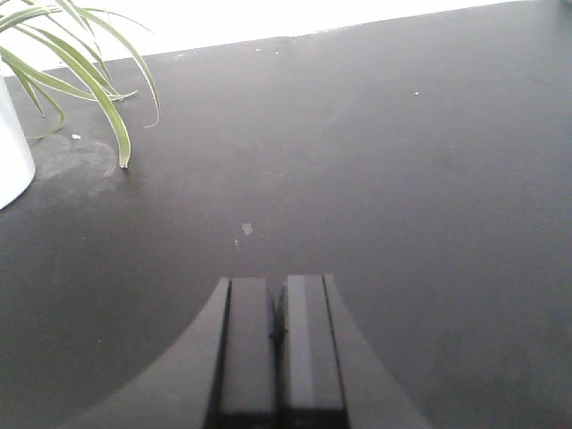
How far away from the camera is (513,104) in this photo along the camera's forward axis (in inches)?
17.54

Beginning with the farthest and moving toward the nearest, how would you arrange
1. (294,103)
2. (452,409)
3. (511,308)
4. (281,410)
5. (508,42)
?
(508,42) → (294,103) → (511,308) → (452,409) → (281,410)

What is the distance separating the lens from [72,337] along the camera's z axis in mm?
282

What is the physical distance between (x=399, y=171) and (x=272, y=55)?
368 millimetres

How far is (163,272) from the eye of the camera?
1.054 ft

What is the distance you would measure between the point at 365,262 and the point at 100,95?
34.6cm

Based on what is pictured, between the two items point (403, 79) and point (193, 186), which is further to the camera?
point (403, 79)

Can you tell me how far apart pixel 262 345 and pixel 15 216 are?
1.290ft

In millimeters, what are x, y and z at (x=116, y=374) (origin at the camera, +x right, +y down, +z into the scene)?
(-92, 104, 255)

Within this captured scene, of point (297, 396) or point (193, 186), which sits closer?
point (297, 396)

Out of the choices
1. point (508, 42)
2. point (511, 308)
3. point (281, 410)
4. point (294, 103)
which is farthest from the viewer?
point (508, 42)

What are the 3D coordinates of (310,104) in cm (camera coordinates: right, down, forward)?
(4.0, -10.7, 51.7)

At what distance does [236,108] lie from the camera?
53.8cm

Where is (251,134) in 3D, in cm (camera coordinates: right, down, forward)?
(-2.7, -6.6, 47.7)

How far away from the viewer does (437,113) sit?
453mm

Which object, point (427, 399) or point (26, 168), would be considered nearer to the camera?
point (427, 399)

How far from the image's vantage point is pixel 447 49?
1.943ft

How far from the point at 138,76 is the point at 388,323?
56.6cm

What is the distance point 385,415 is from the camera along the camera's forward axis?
0.07 m

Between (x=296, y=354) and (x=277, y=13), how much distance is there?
2.390 ft

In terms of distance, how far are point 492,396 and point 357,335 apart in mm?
166

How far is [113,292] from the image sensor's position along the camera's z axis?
1.020 feet

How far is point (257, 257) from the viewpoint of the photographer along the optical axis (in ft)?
1.05
